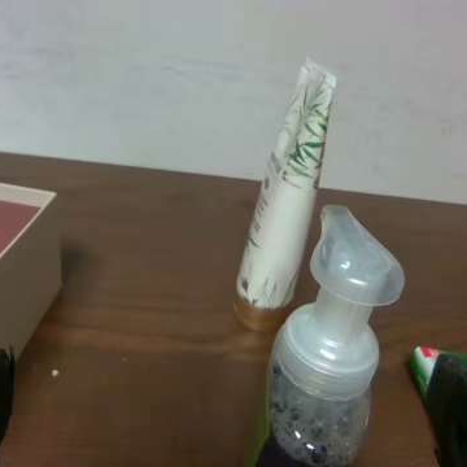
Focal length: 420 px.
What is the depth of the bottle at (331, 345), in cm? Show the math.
Real span ~ 4.1 cm
Endpoints: (279, 332), (377, 357)
Span in the image = sqrt((377 - 279)**2 + (357 - 332)**2) = 101 px
Distance from the camera = focal length * real span / span in the image = 420 * 4.1 / 101 = 17.0 cm
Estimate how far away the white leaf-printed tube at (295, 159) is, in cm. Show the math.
Real span ~ 20.7 cm
Endpoints: (254, 329), (318, 65)
Span in the image = sqrt((318 - 254)**2 + (329 - 65)**2) = 272 px
Distance from the camera = focal length * real span / span in the image = 420 * 20.7 / 272 = 32.0 cm
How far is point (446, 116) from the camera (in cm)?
58.9
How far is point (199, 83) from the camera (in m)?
0.551
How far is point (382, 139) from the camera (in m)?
0.603
